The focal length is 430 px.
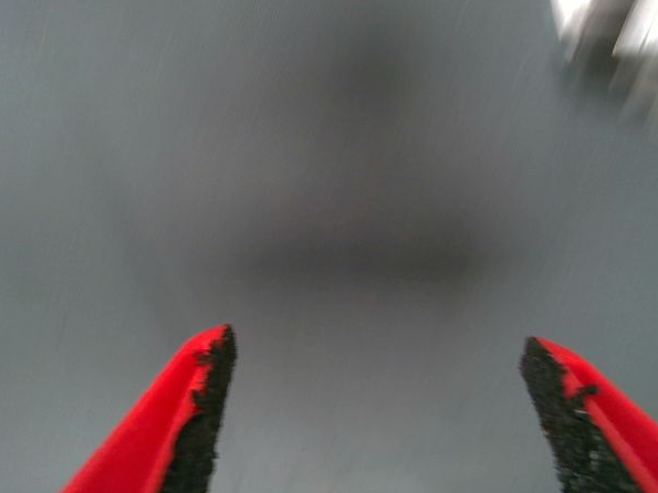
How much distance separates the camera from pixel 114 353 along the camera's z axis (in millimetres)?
176

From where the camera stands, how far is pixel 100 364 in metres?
0.18

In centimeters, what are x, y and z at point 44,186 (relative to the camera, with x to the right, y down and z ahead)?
(-9.4, -2.0, 14.3)

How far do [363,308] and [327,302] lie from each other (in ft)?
0.05

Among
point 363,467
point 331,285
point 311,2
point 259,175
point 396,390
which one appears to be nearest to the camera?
point 311,2

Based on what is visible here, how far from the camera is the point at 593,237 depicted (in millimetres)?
157

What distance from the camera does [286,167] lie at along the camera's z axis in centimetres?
14.2

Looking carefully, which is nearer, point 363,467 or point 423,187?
point 423,187

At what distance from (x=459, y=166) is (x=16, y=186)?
0.482 feet

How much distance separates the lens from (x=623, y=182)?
14.7 centimetres

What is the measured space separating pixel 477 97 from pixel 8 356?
0.20 m

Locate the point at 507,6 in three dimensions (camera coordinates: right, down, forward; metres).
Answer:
(0.051, -0.069, 0.121)

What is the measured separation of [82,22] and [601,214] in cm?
17.9

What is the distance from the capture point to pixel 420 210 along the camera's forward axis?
15.0 centimetres

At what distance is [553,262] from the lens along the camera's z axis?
162mm

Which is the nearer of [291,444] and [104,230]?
[104,230]

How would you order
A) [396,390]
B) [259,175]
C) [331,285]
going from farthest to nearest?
1. [396,390]
2. [331,285]
3. [259,175]

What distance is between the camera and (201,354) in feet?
0.27

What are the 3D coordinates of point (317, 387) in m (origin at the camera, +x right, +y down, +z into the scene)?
(-0.005, 0.062, 0.189)

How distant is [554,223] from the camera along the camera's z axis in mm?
154

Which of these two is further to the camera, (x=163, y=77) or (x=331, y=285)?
(x=331, y=285)

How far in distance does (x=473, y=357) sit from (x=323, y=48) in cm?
13.7

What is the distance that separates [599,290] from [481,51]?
107 mm
